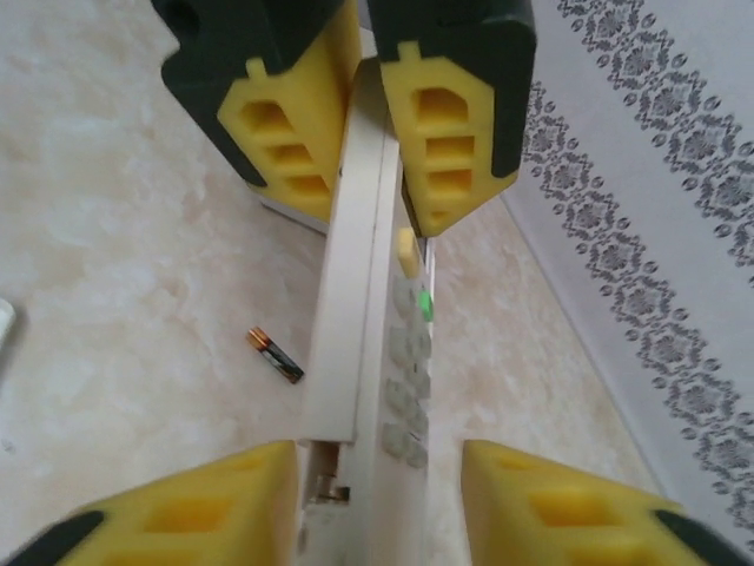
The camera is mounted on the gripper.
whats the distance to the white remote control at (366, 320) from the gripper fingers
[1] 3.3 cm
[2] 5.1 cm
1
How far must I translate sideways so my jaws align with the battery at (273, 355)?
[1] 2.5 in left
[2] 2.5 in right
1
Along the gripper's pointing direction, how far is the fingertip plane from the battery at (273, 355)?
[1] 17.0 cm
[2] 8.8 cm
1
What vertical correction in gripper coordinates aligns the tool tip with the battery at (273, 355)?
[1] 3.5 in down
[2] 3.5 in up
1
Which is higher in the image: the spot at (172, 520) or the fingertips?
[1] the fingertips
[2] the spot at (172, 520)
1
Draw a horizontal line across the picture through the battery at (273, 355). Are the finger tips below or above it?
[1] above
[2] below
2
